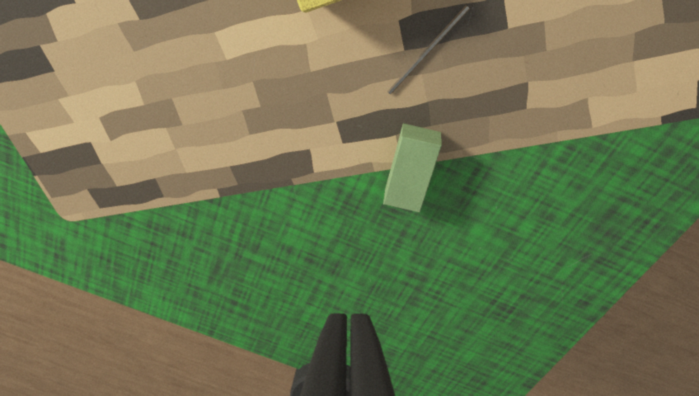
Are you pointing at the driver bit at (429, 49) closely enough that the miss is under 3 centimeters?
Nope.
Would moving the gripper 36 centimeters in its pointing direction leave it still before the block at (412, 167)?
Nope.
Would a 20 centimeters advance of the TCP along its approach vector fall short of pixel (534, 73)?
Yep.
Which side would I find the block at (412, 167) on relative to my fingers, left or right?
right
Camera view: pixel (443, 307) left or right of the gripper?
right
